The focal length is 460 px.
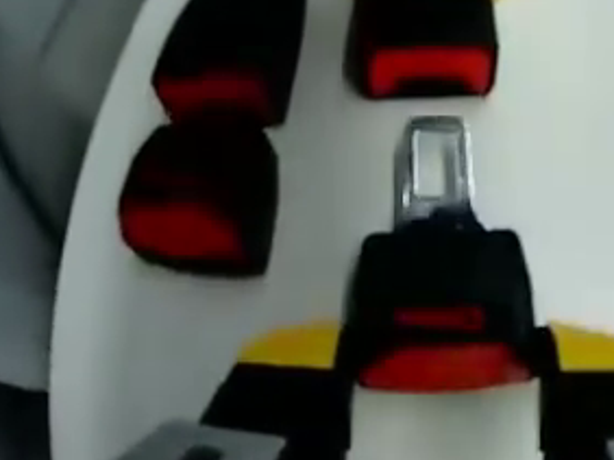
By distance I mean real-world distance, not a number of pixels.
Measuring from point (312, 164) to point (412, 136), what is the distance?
0.04 metres

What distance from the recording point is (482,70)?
14.5 cm

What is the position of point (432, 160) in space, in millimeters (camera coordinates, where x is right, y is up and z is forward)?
(42, 23, 150)

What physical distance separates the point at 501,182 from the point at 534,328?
0.188ft

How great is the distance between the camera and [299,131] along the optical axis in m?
0.17

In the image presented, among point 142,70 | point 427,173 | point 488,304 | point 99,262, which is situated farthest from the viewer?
point 142,70

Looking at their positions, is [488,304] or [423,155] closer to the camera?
[488,304]

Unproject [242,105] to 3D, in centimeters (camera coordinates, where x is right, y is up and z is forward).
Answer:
(-2.4, 4.2, 15.8)

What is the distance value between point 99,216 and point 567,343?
176 millimetres

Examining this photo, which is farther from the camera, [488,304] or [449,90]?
[449,90]

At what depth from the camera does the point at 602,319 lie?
0.13 metres

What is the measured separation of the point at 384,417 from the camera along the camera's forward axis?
137 millimetres

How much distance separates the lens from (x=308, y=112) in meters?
0.18

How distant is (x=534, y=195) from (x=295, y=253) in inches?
3.36

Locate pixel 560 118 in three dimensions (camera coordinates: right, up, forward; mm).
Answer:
(94, 40, 150)

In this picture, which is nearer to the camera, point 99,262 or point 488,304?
point 488,304

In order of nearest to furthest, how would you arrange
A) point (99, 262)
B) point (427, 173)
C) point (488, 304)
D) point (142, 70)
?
point (488, 304) → point (427, 173) → point (99, 262) → point (142, 70)

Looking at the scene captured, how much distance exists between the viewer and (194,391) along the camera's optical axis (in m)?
0.15

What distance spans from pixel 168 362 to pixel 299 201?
0.254 ft

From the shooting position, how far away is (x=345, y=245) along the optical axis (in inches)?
6.16

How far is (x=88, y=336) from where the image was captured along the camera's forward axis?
0.17m

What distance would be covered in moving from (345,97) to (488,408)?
0.12 metres

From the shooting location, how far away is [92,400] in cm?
16.2
